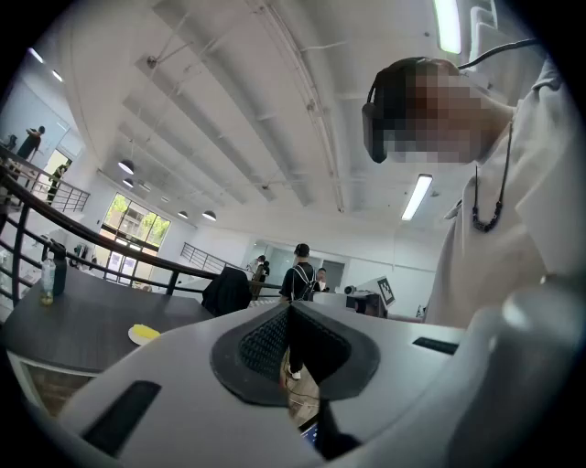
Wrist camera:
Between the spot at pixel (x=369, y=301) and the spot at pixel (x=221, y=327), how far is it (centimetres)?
The distance is about 27.1 centimetres.
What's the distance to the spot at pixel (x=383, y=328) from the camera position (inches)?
It's 2.5 inches away.
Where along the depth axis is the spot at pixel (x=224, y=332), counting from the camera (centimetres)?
Around 6.4 centimetres.
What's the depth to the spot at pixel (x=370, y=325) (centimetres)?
About 6.9 centimetres.
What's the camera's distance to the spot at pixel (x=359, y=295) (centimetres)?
24.6 centimetres or so.
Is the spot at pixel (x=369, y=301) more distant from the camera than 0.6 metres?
No
